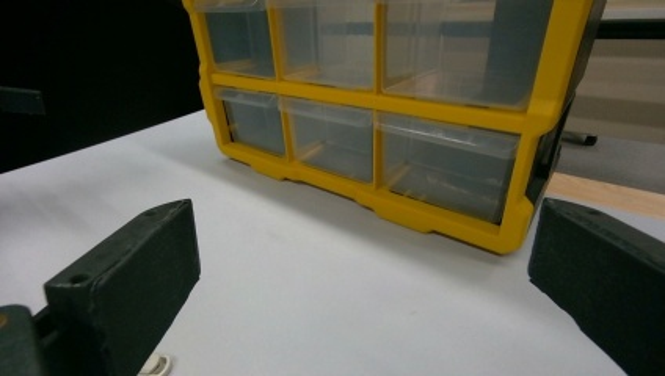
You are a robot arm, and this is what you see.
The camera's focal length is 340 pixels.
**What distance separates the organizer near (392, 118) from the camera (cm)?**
Estimated at 28.7 centimeters.

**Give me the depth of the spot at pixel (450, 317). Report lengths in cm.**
Roughly 23.3 centimeters.

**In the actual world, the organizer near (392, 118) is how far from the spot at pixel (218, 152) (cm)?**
I'd say 31.7 centimeters.

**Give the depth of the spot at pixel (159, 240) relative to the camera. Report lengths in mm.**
It's 74 millimeters away.

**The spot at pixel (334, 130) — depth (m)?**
About 0.350 meters from the camera.

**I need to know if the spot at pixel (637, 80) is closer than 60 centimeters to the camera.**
No

